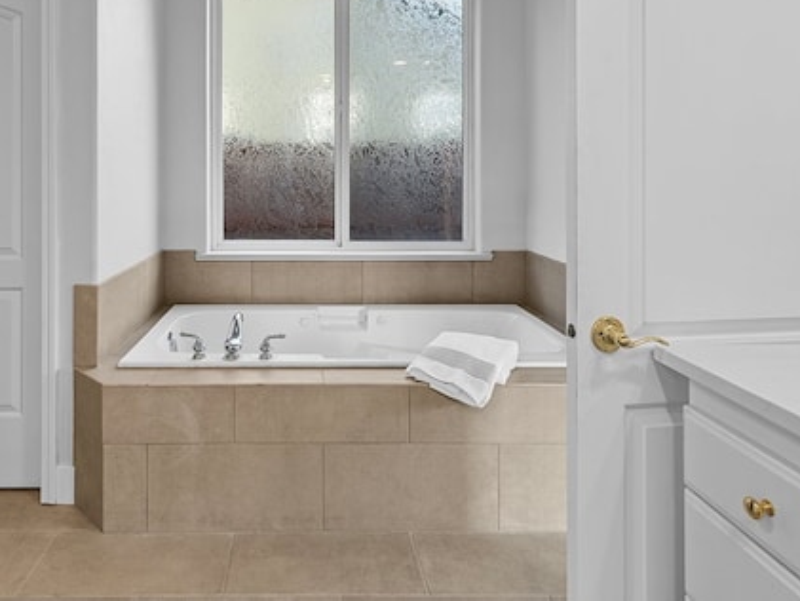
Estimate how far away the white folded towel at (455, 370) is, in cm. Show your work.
Edge pixels: (425, 346), (507, 381)
Physical size ≈ 29.2 cm
Apparent size = √((507 − 425)² + (381 − 346)²) = 89 px
Focal length ≈ 830 px
Distance from the camera = focal length × physical size / apparent size = 830 × 29.2 / 89 = 272.3 cm
